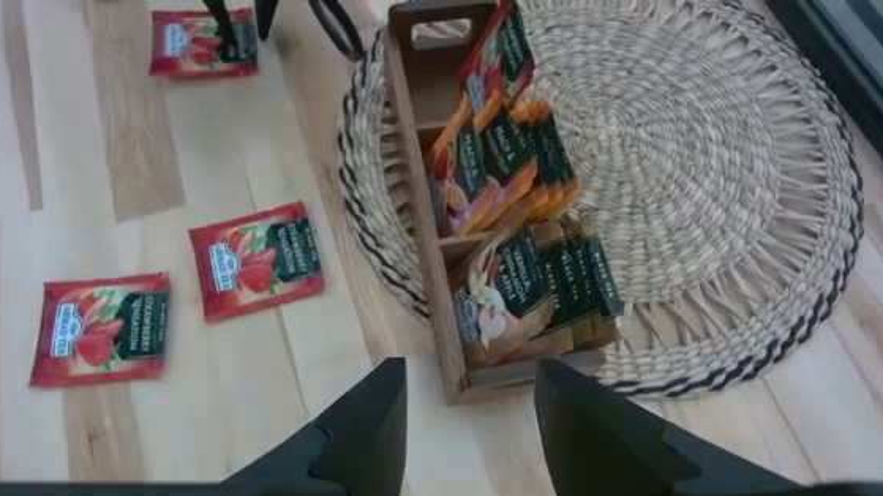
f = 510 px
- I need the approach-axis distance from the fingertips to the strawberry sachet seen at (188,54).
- To be level with the strawberry sachet seen at (188,54), the gripper must still advance 0.323 m.
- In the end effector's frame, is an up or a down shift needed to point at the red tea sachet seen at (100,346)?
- To aim directly at the red tea sachet seen at (100,346), the end effector must shift, in its own frame, down.
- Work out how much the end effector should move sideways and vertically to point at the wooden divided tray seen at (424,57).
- Getting the TCP in line with the wooden divided tray seen at (424,57) takes 0.011 m left and 0.081 m up.
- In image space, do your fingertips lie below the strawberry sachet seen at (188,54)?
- Yes.
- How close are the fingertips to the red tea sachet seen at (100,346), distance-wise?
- The red tea sachet seen at (100,346) is located 0.281 m from the end effector's fingertips.
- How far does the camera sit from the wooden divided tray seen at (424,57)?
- Looking through the camera, the wooden divided tray seen at (424,57) is about 0.351 m away.
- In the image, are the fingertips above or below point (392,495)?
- The fingertips appear above point (392,495) in the image.
